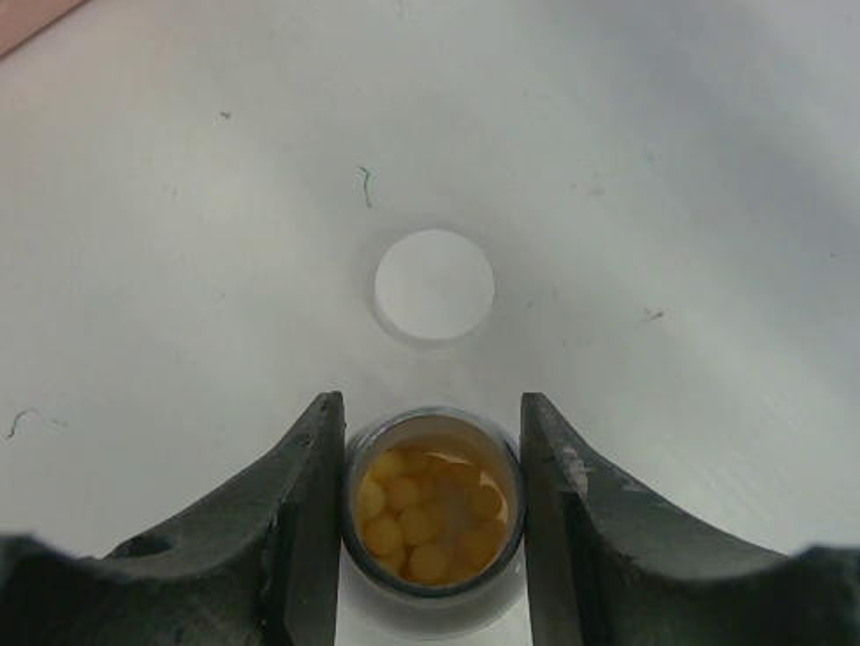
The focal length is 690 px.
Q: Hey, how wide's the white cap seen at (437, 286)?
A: Best guess: 3.9 cm.
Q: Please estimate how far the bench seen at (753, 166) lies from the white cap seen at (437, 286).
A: Straight line: 13.1 cm.
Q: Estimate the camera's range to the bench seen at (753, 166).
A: Maybe 25.6 cm.
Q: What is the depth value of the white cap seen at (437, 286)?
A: 22.3 cm, roughly.
